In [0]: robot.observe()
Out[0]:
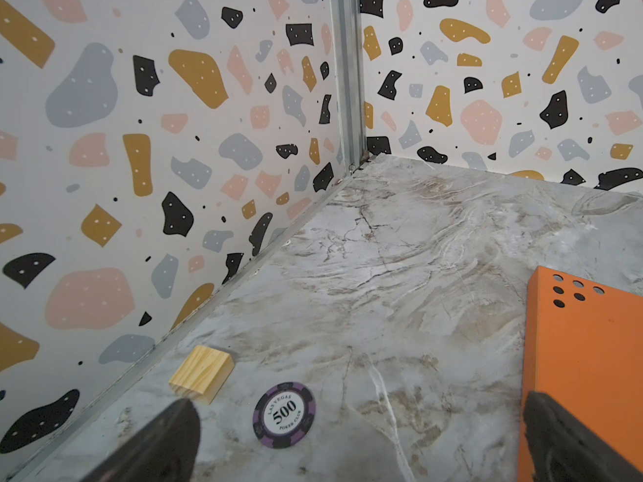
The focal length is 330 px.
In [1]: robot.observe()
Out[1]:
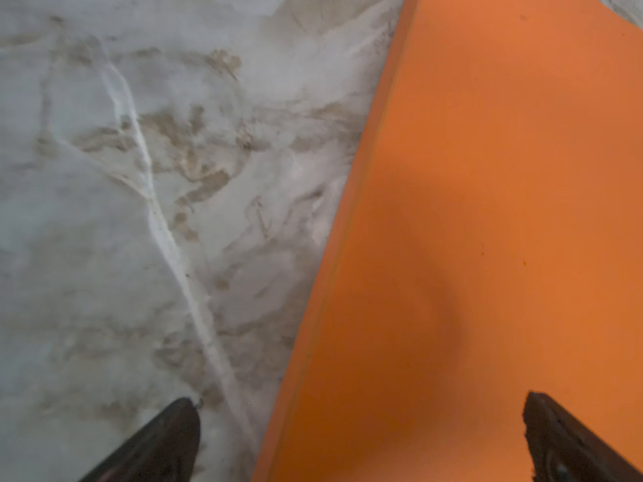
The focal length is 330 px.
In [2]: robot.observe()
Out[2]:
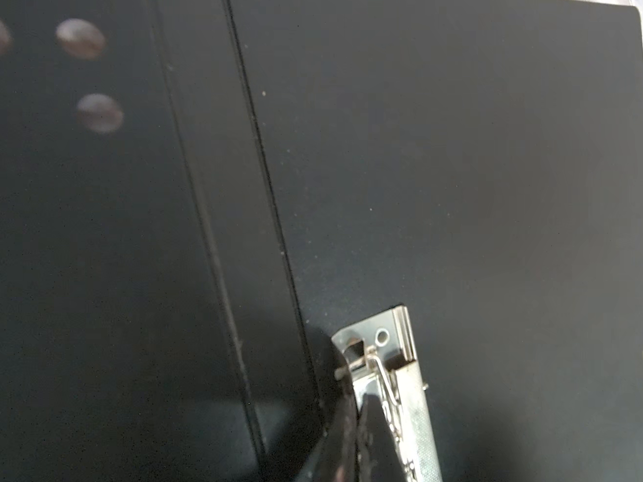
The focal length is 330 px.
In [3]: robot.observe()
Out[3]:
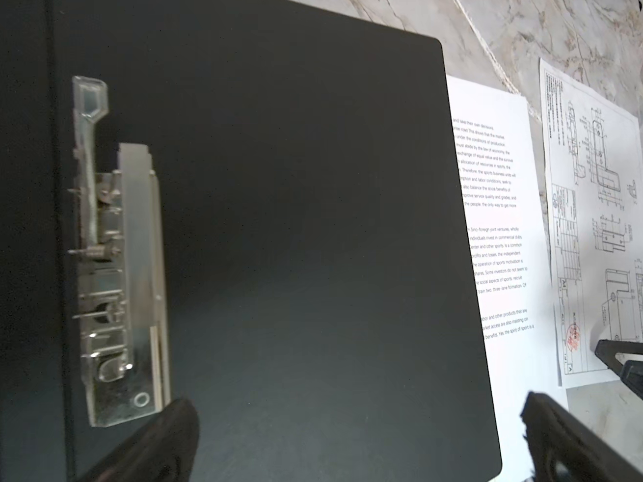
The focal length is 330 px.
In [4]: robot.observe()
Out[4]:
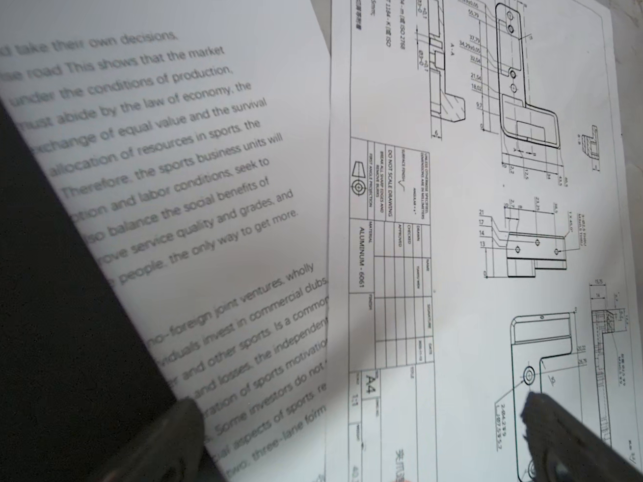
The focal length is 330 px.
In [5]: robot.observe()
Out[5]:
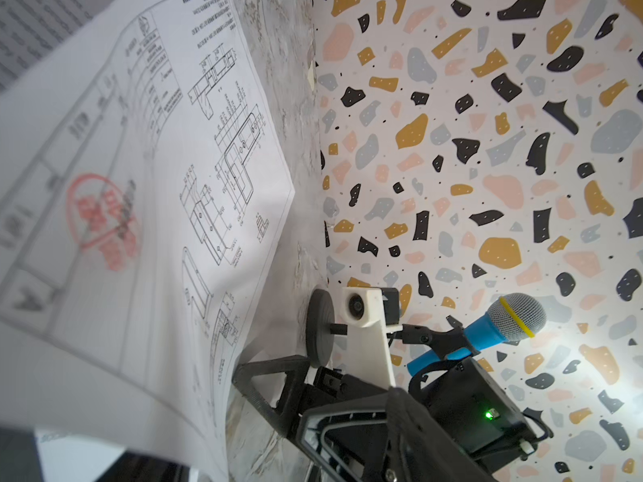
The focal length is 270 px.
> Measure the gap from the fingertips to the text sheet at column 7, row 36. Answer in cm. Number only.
15.6
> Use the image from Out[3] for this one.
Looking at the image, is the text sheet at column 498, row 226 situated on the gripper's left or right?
right
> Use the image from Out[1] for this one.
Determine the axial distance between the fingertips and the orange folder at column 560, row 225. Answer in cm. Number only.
6.9
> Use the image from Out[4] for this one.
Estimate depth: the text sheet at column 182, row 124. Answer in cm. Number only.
10.4
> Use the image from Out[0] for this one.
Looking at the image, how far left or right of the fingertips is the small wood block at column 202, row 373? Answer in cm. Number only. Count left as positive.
11.0
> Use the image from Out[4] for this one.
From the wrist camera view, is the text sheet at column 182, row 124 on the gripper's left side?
yes
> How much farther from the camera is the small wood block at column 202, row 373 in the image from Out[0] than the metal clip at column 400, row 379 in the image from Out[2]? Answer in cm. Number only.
12.0
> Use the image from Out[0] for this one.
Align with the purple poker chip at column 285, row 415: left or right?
left
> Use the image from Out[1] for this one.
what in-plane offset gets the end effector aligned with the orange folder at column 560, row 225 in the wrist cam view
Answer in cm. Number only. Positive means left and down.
[-9.0, -2.4]
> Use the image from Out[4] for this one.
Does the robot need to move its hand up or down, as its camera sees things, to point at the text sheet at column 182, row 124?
up
